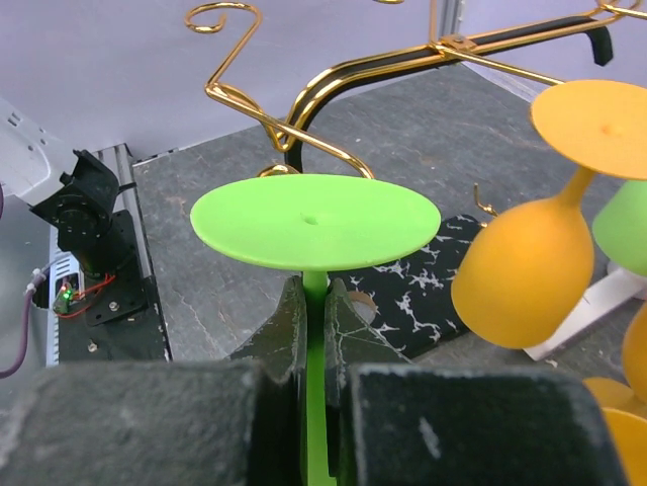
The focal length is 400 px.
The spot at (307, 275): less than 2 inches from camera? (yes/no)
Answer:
no
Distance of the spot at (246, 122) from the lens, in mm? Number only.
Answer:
820
